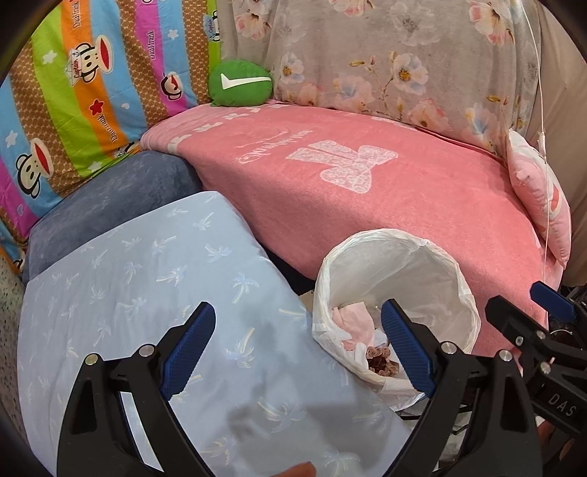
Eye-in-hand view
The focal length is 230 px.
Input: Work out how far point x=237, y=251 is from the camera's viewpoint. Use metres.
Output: The depth is 0.359 m.
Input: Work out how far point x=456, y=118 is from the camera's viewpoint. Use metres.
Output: The depth is 0.624 m.
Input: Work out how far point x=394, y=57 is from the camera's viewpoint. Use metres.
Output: The depth is 0.604 m.
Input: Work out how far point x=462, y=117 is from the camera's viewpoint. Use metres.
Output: The depth is 0.604 m.
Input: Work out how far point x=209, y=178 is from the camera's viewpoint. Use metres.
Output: The depth is 0.624 m.
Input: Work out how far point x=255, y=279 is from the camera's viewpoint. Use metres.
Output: The depth is 0.320 m.
